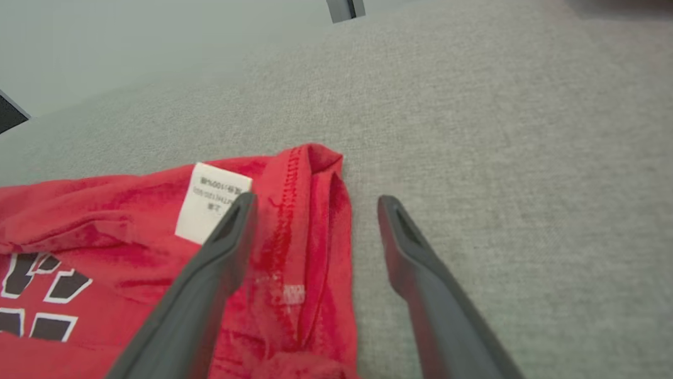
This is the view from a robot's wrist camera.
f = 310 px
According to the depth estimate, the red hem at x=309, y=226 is 12.3 cm from the camera.
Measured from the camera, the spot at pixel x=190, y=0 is 57.5 cm away.
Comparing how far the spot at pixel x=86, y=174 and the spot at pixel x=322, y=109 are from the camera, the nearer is the spot at pixel x=322, y=109.
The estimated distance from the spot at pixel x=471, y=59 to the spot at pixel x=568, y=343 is 15.9 cm.
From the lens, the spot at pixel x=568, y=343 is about 9.0 cm away.
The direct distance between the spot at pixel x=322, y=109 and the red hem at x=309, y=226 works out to 9.7 cm.
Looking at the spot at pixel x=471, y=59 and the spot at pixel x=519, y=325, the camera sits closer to the spot at pixel x=519, y=325.
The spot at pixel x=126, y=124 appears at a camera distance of 27.2 cm.
